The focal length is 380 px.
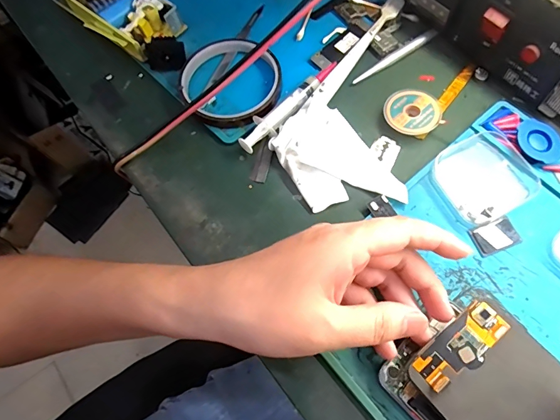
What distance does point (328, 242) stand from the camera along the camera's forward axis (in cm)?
19.5

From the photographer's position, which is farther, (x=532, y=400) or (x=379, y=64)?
(x=379, y=64)

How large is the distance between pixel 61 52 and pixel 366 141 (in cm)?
30.5

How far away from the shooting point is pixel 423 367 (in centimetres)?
21.1

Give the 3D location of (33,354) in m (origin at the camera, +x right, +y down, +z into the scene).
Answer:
(-0.176, 0.105, 0.291)

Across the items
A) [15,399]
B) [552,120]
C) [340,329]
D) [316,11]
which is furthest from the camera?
[15,399]

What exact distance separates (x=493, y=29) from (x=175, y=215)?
28.1cm

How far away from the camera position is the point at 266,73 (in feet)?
1.094

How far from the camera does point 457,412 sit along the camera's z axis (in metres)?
0.200

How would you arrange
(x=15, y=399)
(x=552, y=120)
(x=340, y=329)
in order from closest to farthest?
(x=340, y=329)
(x=552, y=120)
(x=15, y=399)

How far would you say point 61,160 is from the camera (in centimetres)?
112.5

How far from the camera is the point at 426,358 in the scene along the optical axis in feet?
0.697

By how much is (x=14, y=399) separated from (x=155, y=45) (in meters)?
1.070

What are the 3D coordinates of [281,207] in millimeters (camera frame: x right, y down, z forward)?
(2, -2, 289)

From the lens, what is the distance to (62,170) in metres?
1.157

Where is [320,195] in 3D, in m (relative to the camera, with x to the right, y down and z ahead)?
(0.032, -0.011, 0.286)

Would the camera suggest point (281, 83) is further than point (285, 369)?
Yes

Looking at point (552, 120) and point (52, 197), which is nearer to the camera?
point (552, 120)

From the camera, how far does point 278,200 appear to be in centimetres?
29.2

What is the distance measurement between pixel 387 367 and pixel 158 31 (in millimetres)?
342

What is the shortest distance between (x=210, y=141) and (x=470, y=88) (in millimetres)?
227

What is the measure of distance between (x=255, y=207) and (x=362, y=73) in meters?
0.152

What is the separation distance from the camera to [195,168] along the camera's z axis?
310mm
